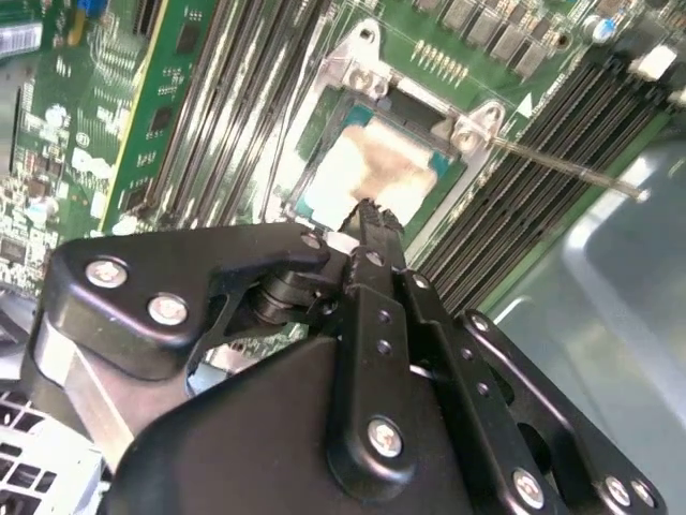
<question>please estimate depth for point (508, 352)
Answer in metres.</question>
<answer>About 0.110 metres</answer>
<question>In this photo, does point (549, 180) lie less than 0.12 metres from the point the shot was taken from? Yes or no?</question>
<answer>No</answer>
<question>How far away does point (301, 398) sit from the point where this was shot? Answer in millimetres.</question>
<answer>About 70 millimetres</answer>
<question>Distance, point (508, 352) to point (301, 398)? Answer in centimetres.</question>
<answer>About 6.4 centimetres</answer>
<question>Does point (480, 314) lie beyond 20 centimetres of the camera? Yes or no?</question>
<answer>No</answer>
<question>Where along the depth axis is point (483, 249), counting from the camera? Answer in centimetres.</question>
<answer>About 19.5 centimetres</answer>
